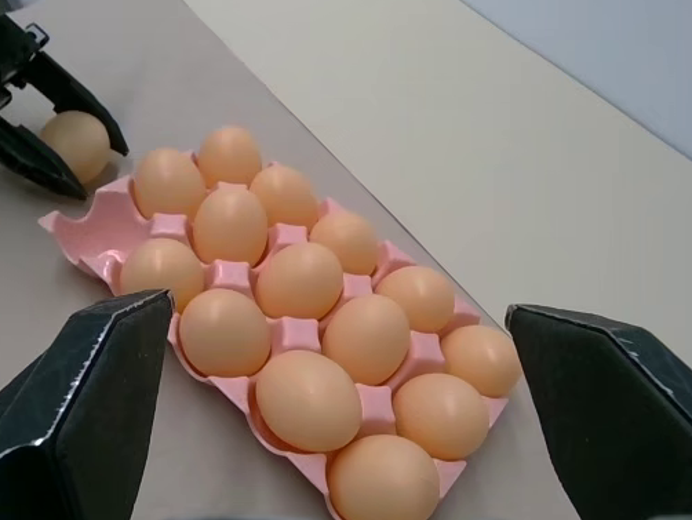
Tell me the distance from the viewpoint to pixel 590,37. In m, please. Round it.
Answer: Approx. 0.60 m
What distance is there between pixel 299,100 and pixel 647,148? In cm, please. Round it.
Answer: Approx. 36 cm
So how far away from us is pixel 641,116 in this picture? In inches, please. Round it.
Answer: Approx. 23 in
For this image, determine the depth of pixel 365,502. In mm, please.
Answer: Approx. 202 mm
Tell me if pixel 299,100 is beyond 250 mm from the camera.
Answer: Yes
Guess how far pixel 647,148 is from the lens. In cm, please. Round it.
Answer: Approx. 58 cm
